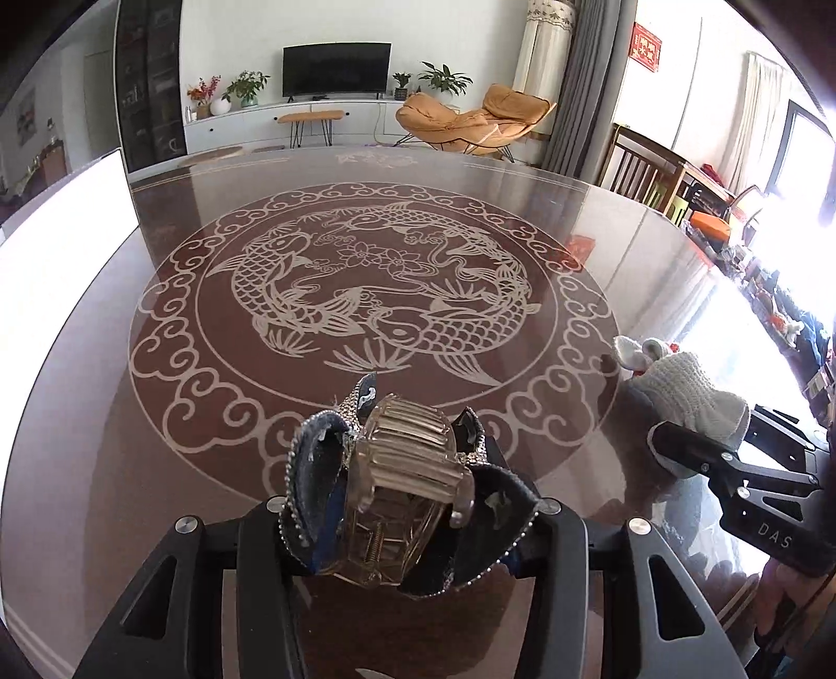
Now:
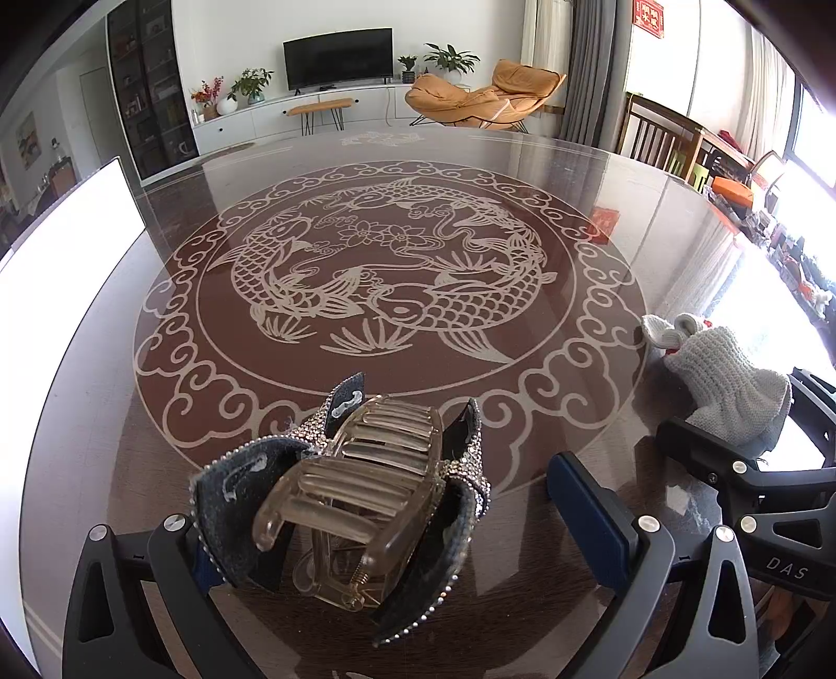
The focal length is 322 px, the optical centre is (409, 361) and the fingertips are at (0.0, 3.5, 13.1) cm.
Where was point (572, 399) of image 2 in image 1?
[553, 419]
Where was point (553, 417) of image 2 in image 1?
[536, 435]
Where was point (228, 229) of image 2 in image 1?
[226, 236]
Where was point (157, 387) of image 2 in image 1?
[156, 391]
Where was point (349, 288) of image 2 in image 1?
[350, 308]
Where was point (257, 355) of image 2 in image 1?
[260, 366]
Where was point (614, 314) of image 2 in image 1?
[591, 344]
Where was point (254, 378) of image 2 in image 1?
[258, 389]
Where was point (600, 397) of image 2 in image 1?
[577, 419]
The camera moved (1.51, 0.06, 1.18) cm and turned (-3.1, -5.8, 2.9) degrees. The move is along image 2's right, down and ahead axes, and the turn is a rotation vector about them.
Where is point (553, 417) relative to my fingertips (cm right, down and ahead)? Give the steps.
Match in image 1: (536, 435)
Lens distortion: small
Without the rotation = (536, 435) rotated by (3.1, 5.8, -2.9) degrees = (577, 412)
Disparity in x = 577 - 553 = 24 px
Pixels from centre = 577 - 409 = 168 px
Depth = (focal length · move right - pixels from centre · move ahead) / disparity = (322 · 1.51 - 168 · 1.18) / 24 = (486.22 - 198.24) / 24 = 287.98 / 24 = 12.0 cm
Right of the camera ≈ 5.8 cm
Down from the camera ≈ 2.3 cm
Offset = (right, down, depth) - fingertips = (5.8, 2.3, 12.0) - (0.0, 3.5, 13.1) = (5.8, -1.2, -1.1) cm
Between the fingers? no
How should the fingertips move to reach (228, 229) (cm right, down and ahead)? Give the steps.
Match in image 1: (226, 236)
Lens distortion: large, but it has little effect on this depth
Without the rotation = (226, 236) rotated by (3.1, 5.8, -2.9) degrees = (257, 231)
Disparity in x = 257 - 228 = 29 px
Pixels from centre = 257 - 409 = -152 px
Depth = (focal length · move right - pixels from centre · move ahead) / disparity = (322 · 1.51 - (-152) · 1.18) / 29 = (486.22 - (-179.36)) / 29 = 665.58 / 29 = 23.0 cm
Right of the camera ≈ -15.8 cm
Down from the camera ≈ -11.6 cm
Offset = (right, down, depth) - fingertips = (-15.8, -11.6, 23.0) - (0.0, 3.5, 13.1) = (-15.8, -15.1, 9.9) cm
Between the fingers? no
